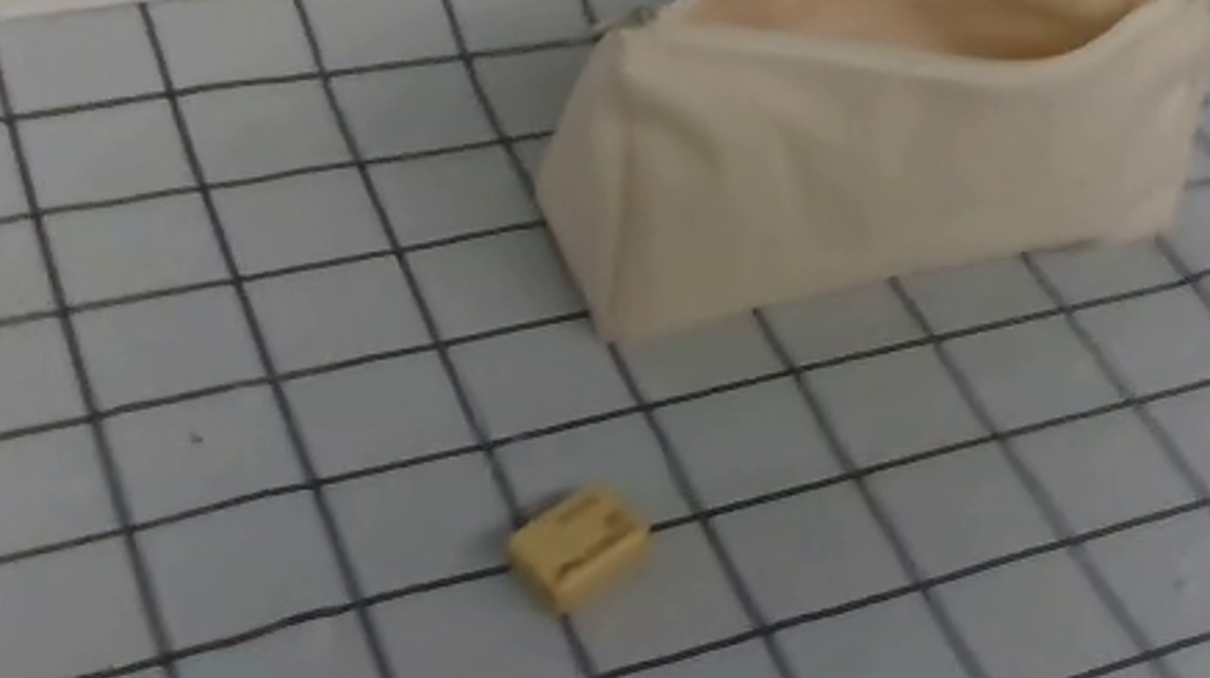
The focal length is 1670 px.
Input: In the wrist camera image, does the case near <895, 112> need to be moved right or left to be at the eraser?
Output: left
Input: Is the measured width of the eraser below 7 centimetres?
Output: yes
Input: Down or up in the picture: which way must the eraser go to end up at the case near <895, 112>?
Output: up
